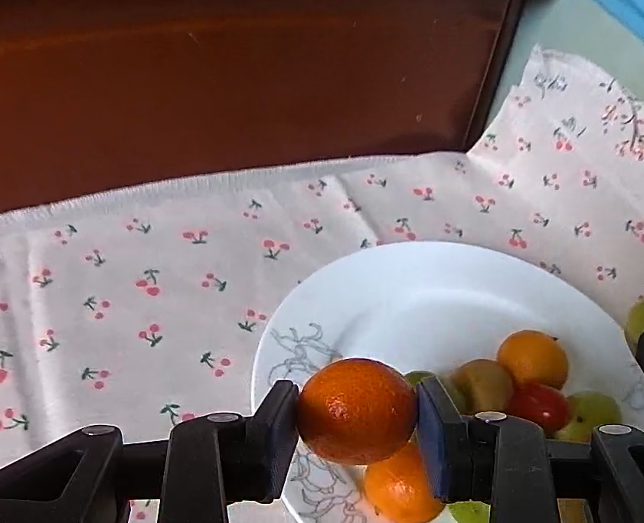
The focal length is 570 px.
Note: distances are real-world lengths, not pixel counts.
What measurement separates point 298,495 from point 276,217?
17.4 cm

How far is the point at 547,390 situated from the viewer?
224 millimetres

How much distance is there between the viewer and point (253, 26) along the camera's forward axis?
27.9cm

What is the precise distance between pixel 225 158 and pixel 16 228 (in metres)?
0.130

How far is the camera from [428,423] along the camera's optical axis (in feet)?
0.399

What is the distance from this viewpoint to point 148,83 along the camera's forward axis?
0.908ft

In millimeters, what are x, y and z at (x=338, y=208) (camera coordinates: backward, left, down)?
(-342, -10, -32)

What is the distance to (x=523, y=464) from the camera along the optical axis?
0.083 metres

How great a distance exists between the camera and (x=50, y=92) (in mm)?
254

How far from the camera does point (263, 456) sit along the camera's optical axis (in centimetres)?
10.5

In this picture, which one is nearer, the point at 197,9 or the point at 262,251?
the point at 197,9

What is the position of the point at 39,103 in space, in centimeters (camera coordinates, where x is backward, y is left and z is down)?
(-25.5, 14.3, -7.8)

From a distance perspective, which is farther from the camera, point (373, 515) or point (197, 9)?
point (197, 9)

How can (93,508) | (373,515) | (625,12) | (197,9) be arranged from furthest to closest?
(625,12) → (197,9) → (373,515) → (93,508)

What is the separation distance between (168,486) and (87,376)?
0.174 meters

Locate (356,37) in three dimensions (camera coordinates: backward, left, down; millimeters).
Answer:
(-313, -19, -130)

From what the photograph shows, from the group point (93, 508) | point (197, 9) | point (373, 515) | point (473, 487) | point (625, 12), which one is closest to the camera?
point (93, 508)

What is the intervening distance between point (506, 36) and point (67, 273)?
1.042ft

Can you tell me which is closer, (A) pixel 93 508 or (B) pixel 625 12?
(A) pixel 93 508

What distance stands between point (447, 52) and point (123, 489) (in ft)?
1.098

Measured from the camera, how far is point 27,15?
21.9cm

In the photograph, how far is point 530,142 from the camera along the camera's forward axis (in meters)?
0.372

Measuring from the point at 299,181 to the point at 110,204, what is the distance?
11.6 cm
